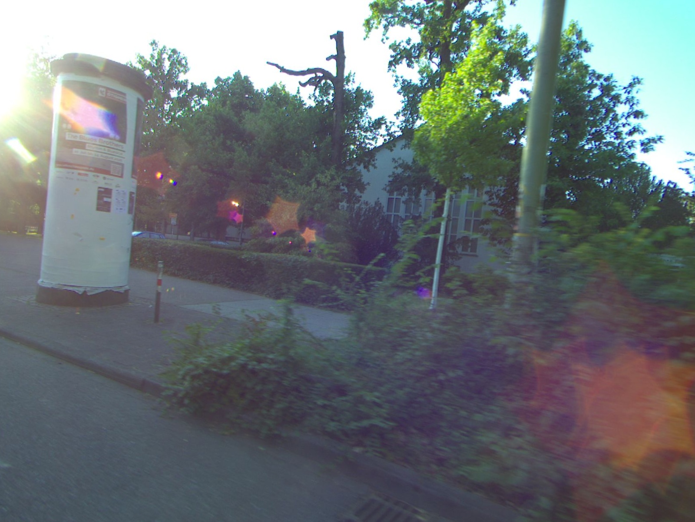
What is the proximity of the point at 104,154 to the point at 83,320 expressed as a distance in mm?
2832

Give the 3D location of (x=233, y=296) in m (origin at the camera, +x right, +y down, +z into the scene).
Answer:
(-2.89, 0.87, 10.83)

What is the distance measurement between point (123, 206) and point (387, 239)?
52.1 feet

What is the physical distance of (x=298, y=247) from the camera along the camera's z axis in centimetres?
1650

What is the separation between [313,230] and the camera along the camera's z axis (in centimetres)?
1671

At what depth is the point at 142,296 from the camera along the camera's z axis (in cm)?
922

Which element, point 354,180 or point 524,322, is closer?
point 524,322

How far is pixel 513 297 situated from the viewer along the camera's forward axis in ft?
14.0

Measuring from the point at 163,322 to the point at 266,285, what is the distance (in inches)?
199

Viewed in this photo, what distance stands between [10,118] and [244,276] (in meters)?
21.7

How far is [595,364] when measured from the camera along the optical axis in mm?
2741

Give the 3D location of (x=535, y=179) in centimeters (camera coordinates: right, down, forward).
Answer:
(219, -91, 502)

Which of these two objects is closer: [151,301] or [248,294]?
[151,301]

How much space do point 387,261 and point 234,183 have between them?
28.2ft

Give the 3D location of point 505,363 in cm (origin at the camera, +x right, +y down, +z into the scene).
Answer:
(151, 94, 407)

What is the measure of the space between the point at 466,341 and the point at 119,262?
6.67 meters

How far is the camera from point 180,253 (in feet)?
47.1

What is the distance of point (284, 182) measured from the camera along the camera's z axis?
19.5 meters

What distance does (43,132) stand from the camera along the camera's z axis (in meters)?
28.5

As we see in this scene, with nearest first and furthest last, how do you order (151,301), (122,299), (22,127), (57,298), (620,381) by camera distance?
1. (620,381)
2. (57,298)
3. (122,299)
4. (151,301)
5. (22,127)

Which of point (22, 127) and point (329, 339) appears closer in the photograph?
point (329, 339)

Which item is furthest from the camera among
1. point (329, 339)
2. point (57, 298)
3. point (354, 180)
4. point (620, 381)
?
point (354, 180)

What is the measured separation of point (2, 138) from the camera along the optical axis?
954 inches
